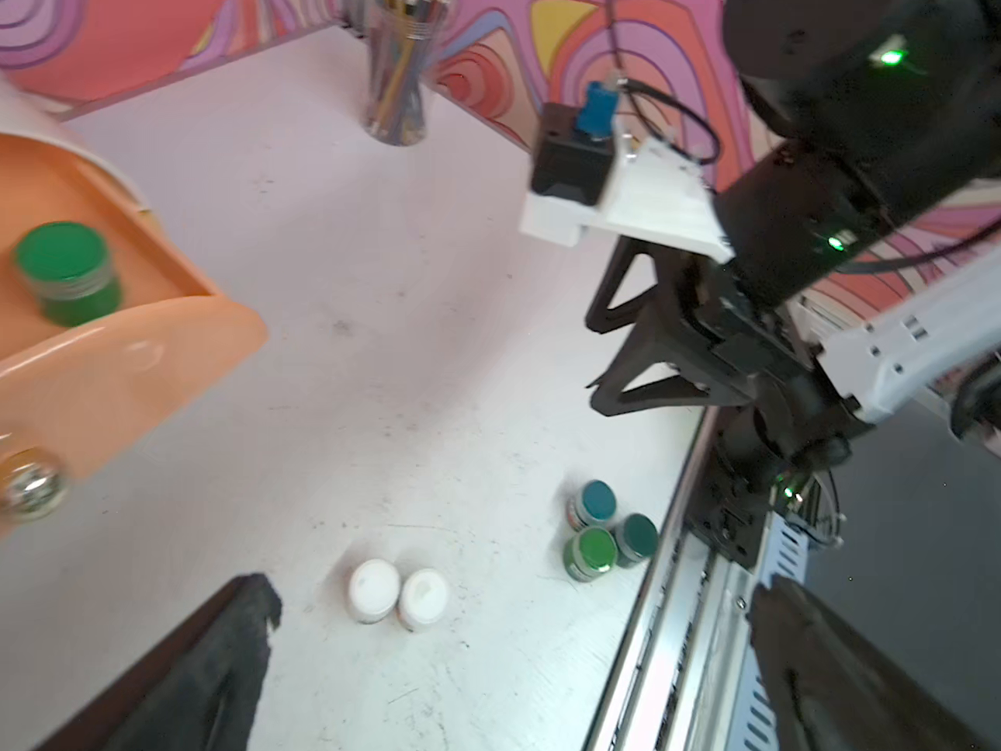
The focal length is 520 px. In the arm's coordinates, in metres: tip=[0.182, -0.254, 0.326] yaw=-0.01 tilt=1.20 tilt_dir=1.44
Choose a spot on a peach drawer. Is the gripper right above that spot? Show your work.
Peach drawer: at (12, 380)
Spot straight below the gripper: (368, 737)
Gap right in the picture ~ -0.140 m
Gap up in the picture ~ 0.067 m
Picture right, in the arm's axes = (cos(yaw), sin(yaw)) = (cos(-0.01), sin(-0.01)) = (1.000, -0.010)
Picture up, in the arm's axes = (-sin(yaw), cos(yaw)) = (0.010, 1.000)
Move = gap right * picture right + gap up * picture up = -0.140 * (1.000, -0.010) + 0.067 * (0.010, 1.000) = (-0.139, 0.068) m
New position = tip + move = (0.182, -0.254) + (-0.139, 0.068) = (0.043, -0.186) m
Distance to move = sqrt((-0.139)**2 + 0.068**2) = 0.155 m
Lined up (within 0.02 m)? 0.155 >= 0.02, so no
